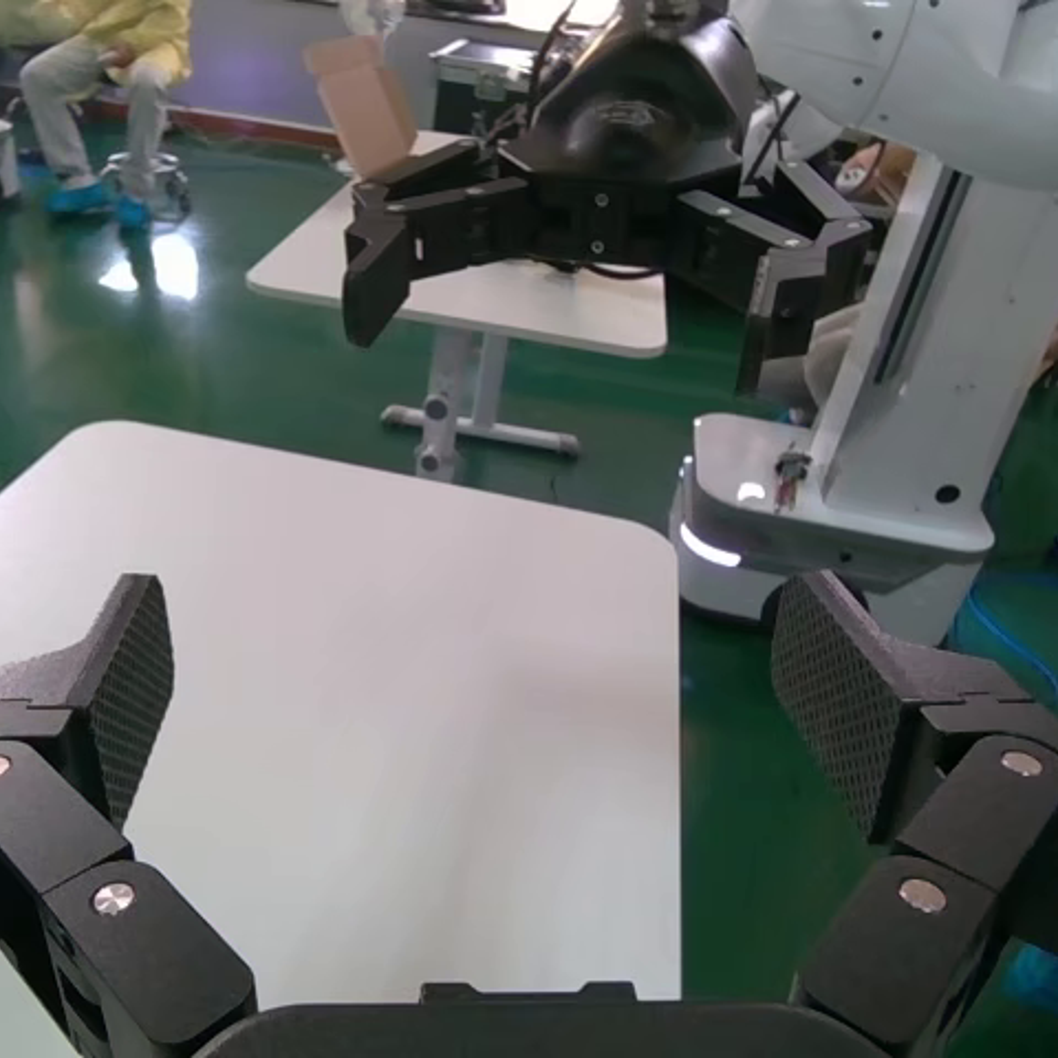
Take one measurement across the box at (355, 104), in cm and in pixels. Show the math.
Physical size ≈ 14.3 cm
Edges: (328, 116), (399, 85)
Size in the image = √((399 - 328)² + (116 - 85)²) = 77 px
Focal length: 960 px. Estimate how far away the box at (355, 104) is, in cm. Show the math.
Distance from the camera = focal length × physical size / size in the image = 960 × 14.3 / 77 = 178.3 cm
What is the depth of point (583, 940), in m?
0.526
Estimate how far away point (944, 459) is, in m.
1.787
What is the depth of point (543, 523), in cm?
88.9
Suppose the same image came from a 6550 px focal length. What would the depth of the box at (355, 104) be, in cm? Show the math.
Distance from the camera = focal length × physical size / size in the image = 6550 × 14.3 / 77 = 1216.4 cm
